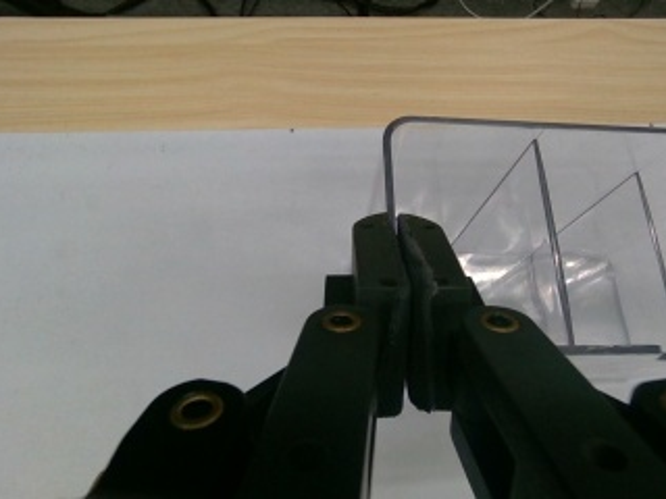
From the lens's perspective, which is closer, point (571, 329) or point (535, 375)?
point (535, 375)

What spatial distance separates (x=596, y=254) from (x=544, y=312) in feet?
0.140

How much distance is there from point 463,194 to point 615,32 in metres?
0.175

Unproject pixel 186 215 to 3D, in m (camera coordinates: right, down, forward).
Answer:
(-0.070, -0.016, 0.221)

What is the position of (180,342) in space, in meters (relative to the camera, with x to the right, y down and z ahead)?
(-0.066, 0.040, 0.201)

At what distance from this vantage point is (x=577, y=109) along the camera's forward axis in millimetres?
264

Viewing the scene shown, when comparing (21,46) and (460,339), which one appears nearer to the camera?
(460,339)

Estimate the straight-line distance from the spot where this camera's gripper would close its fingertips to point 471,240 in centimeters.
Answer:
11.6

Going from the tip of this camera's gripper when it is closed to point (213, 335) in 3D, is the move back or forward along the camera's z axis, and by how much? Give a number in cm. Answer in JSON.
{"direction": "forward", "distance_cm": 8.9}

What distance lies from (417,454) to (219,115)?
0.205m

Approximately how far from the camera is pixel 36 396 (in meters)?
0.193

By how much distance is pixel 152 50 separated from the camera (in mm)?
276

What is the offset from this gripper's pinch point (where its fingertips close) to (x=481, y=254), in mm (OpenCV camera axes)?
(55, -5, 101)

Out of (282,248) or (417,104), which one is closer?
(282,248)

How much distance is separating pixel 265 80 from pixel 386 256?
0.208 m

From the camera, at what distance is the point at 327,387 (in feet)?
0.204

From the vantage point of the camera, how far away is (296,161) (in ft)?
0.758

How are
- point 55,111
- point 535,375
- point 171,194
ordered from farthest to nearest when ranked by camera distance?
point 55,111
point 171,194
point 535,375

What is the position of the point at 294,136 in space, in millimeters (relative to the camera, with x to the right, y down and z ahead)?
(-19, -59, 235)

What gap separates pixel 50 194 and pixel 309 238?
0.125 m

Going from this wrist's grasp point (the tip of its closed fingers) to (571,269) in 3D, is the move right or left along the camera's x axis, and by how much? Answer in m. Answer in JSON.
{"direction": "right", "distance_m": 0.099}

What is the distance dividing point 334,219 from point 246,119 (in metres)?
0.088

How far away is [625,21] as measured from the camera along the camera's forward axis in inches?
11.23

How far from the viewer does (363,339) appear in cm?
7.2

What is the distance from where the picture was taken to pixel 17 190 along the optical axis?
225mm

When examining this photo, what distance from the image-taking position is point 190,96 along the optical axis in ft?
0.873

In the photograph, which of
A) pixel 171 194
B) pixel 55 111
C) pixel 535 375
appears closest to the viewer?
pixel 535 375
